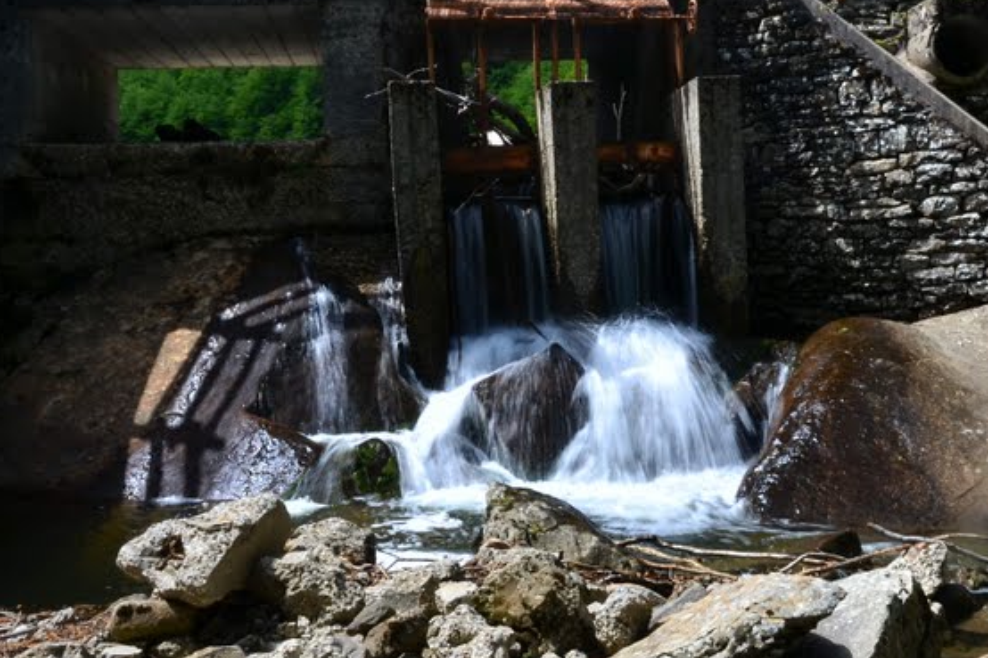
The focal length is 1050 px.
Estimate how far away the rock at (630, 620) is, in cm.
449.6
